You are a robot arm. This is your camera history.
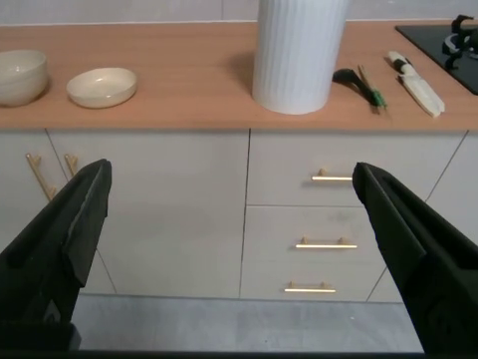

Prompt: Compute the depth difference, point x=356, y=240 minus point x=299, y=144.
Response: by 201 mm

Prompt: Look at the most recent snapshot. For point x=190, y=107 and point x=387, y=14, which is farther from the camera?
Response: I'd go with point x=387, y=14.

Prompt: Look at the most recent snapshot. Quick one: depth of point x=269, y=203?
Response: Looks like 701 mm.

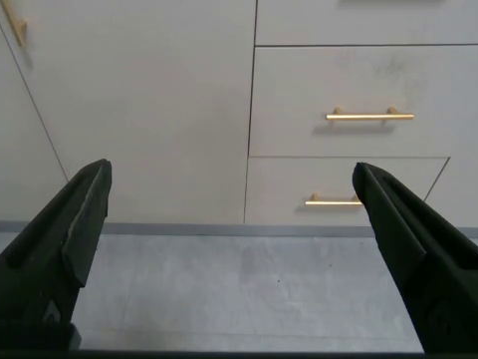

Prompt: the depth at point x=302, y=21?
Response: That's 463 mm.

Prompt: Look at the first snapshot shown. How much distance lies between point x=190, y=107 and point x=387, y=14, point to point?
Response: Around 747 mm.

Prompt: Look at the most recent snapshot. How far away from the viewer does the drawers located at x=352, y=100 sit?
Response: It's roughly 550 mm from the lens.

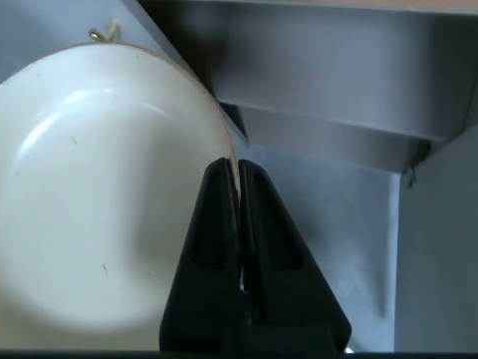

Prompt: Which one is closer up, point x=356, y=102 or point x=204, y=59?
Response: Looks like point x=356, y=102.

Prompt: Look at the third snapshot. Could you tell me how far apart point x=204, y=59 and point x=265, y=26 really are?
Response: Looks like 130 mm.

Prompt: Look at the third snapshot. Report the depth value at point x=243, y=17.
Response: Roughly 620 mm from the viewpoint.

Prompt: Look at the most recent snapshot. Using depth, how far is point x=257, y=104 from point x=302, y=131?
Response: The distance is about 275 mm.

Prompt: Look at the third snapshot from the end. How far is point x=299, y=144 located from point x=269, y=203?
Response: approx 159 mm

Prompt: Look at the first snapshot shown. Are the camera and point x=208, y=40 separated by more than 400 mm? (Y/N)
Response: Y.

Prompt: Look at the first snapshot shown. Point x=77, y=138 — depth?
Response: Roughly 583 mm from the viewpoint.

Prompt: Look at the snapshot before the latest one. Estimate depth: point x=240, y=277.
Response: 762 mm.

